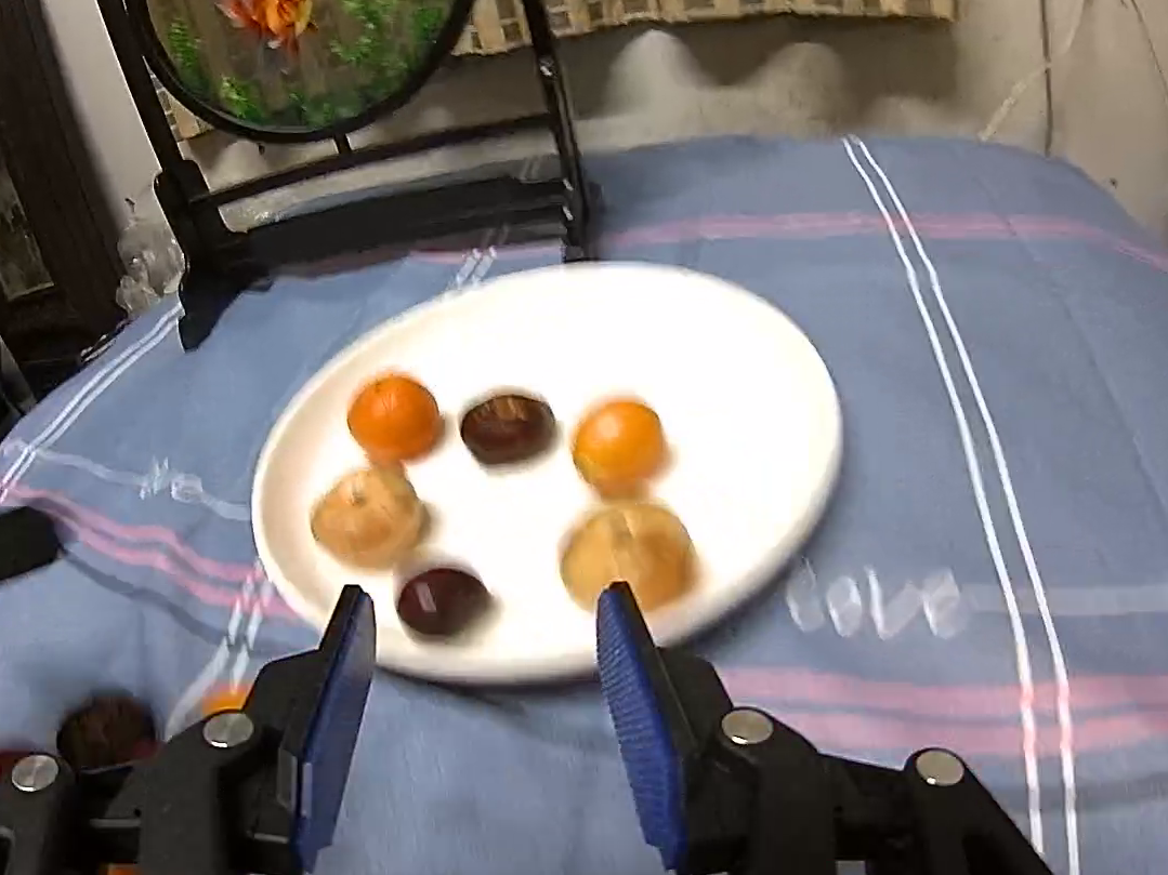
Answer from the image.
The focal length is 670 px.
If you slide a card upward over the picture from the bottom, which of the orange @ 391,418 or the dark fruit @ 440,604 disappears sooner?
the dark fruit
Measuring x from the photo's centre, increasing to the left, is the orange @ 391,418's horizontal error negative or positive?
positive
